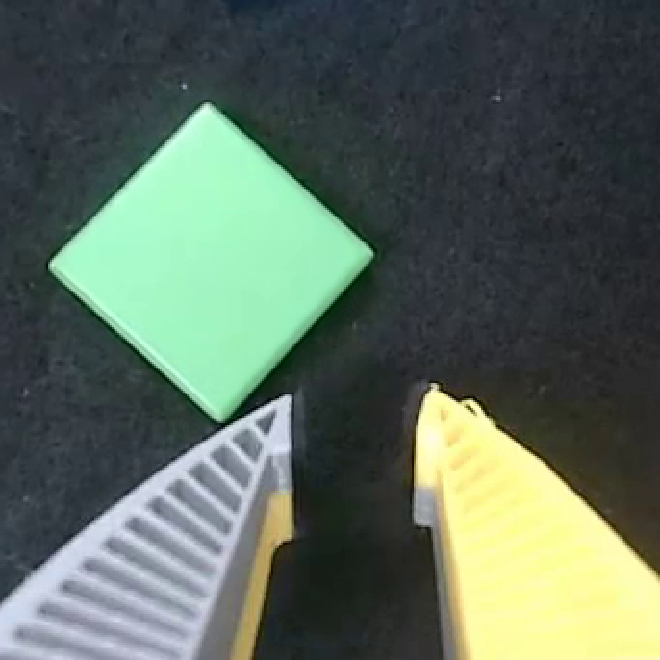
Query: Teleop here, how wide is the green square so I can set the jaws?
a) 3 cm
b) 6 cm
Result: a
Query: What depth would a depth sensor at the camera report for the green square?
a) 6 cm
b) 13 cm
Result: b
